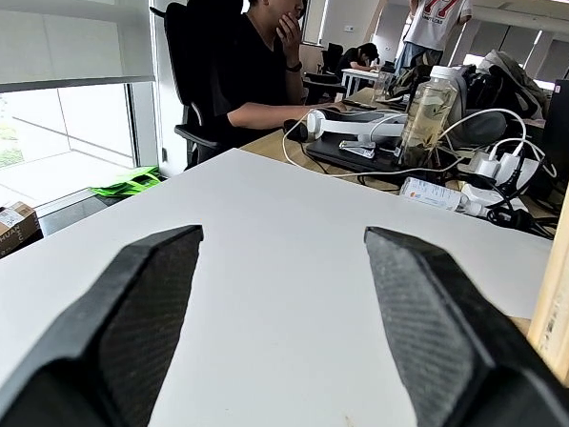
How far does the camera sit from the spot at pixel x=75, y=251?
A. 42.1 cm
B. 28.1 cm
B
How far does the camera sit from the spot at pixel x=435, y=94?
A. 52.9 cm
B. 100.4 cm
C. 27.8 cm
A
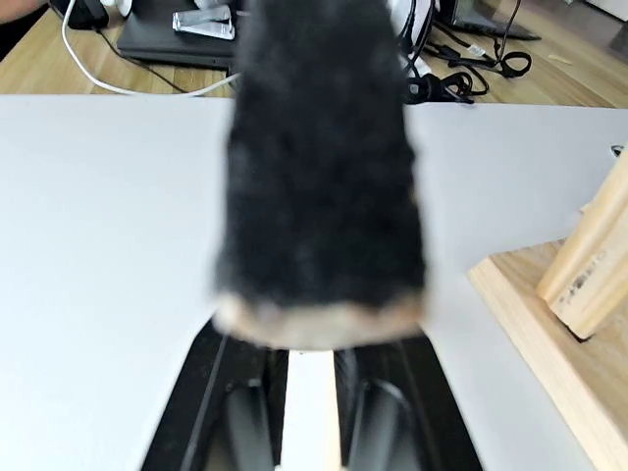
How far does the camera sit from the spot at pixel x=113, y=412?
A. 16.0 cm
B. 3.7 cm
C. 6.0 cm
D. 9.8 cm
A
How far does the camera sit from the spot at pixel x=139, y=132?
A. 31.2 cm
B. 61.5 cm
A
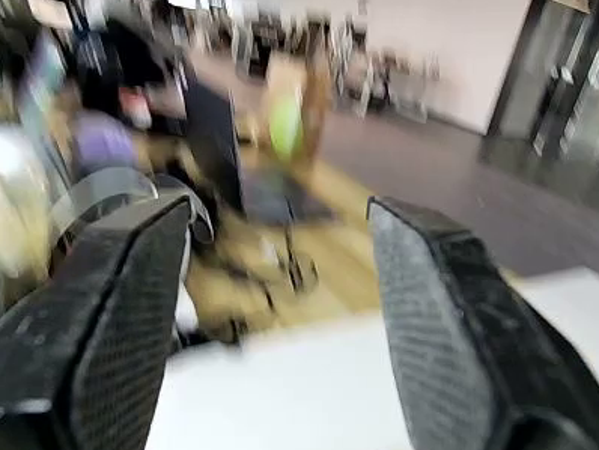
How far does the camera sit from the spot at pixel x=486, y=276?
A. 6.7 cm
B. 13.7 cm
A
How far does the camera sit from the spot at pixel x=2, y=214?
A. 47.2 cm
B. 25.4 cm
A
